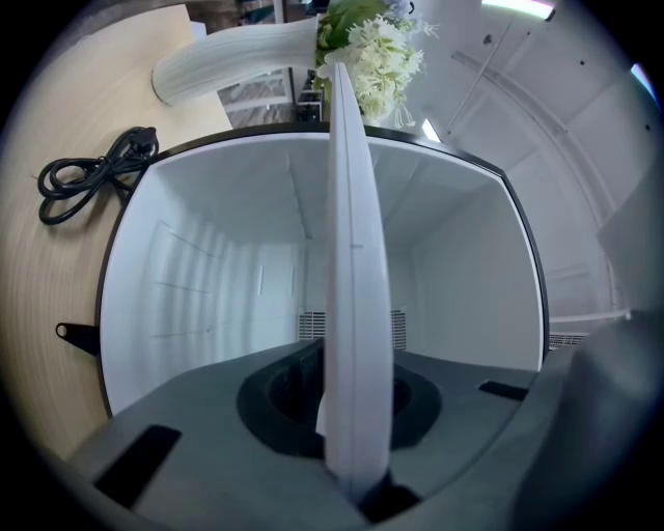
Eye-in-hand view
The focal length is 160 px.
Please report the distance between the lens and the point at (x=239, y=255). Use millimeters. 283 millimeters
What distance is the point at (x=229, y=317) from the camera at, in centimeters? 25.9 centimeters
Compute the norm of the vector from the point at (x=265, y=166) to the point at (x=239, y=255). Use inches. 8.2 inches
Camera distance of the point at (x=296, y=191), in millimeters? 157 millimeters
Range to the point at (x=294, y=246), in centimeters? 29.1 centimeters
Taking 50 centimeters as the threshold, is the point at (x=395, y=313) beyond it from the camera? no
